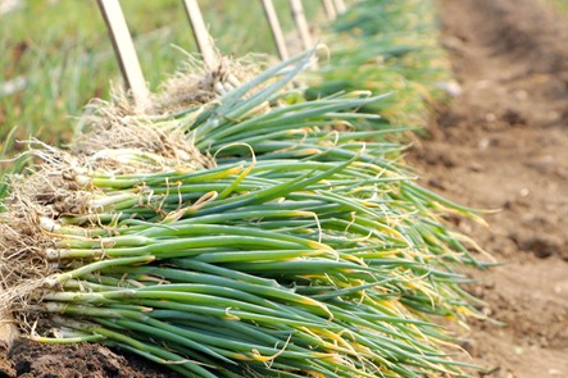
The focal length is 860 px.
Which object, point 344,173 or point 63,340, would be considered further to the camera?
point 344,173

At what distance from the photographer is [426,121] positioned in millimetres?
5068

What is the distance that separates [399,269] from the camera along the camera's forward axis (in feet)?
6.99

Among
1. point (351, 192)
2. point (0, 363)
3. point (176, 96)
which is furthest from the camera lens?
point (176, 96)

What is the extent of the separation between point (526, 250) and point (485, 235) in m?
0.21

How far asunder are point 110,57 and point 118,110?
210 cm

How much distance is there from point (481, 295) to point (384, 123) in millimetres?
1070

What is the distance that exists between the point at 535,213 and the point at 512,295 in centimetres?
115

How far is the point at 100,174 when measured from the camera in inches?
82.9

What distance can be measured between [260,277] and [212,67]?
1.16 m

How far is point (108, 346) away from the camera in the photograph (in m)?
1.82

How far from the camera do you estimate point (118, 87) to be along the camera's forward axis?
277cm

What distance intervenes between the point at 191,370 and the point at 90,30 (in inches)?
196

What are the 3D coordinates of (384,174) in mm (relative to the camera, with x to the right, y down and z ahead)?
(292, -41, 2505)

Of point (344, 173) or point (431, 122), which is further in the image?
point (431, 122)

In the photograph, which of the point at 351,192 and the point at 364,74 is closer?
the point at 351,192

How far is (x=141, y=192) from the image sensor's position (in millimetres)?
2084

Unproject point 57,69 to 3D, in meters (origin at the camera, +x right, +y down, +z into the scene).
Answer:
(-0.99, -0.52, 3.83)

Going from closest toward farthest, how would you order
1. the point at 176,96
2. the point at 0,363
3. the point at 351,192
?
the point at 0,363 < the point at 351,192 < the point at 176,96

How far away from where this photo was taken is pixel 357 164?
226 cm

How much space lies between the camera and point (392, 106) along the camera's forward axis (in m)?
3.68

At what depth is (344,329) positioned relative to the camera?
1763mm

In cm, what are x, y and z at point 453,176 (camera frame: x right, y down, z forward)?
(90, -7, 454)
